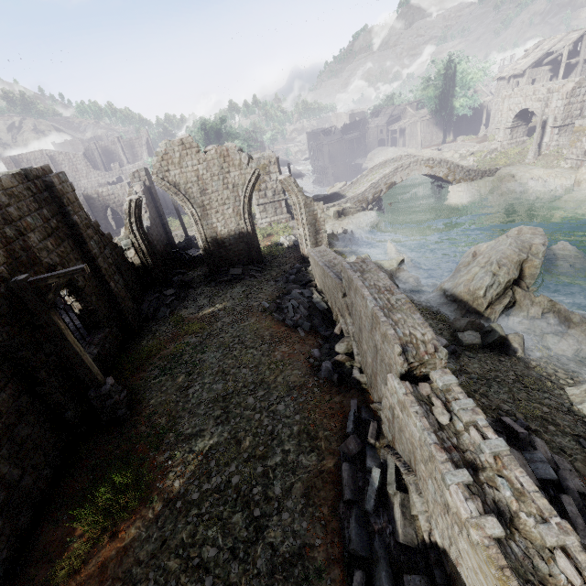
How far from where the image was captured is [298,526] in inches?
213

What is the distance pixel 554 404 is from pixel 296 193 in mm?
14191

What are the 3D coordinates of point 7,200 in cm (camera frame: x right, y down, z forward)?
(-818, -264, 840)

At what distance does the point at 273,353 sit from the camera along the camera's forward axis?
10164 millimetres

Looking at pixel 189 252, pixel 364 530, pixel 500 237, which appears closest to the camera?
pixel 364 530

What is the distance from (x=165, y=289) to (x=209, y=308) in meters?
3.84

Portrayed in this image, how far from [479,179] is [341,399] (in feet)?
113

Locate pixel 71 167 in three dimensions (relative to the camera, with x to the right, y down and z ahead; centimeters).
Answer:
(-3615, -2058, 4791)

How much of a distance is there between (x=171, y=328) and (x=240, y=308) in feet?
10.5

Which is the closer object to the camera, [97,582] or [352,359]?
[97,582]

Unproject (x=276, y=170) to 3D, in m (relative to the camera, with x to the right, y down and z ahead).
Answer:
(-1.49, -10.76, 25.80)

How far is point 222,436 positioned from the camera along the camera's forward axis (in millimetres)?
7523

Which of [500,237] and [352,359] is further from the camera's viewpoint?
[500,237]

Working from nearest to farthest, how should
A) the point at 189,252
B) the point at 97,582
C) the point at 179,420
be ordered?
the point at 97,582
the point at 179,420
the point at 189,252

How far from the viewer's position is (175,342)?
12086mm

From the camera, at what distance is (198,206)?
16016 mm

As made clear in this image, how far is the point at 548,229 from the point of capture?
69.8 ft

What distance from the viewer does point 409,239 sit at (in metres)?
25.1

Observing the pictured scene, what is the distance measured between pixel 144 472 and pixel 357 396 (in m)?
5.47

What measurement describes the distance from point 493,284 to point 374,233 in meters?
15.8

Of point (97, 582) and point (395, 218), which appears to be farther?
point (395, 218)

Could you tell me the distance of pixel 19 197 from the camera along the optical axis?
8922 mm

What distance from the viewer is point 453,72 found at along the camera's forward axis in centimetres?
4681
